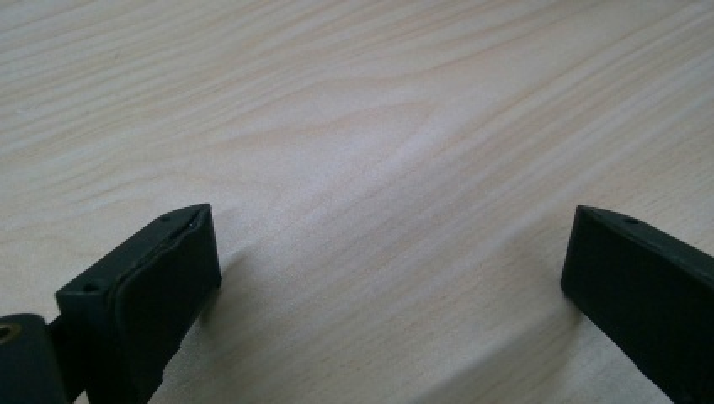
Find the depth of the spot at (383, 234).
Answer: The spot at (383, 234) lies at roughly 0.106 metres from the camera.
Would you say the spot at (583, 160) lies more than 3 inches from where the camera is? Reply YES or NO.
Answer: YES
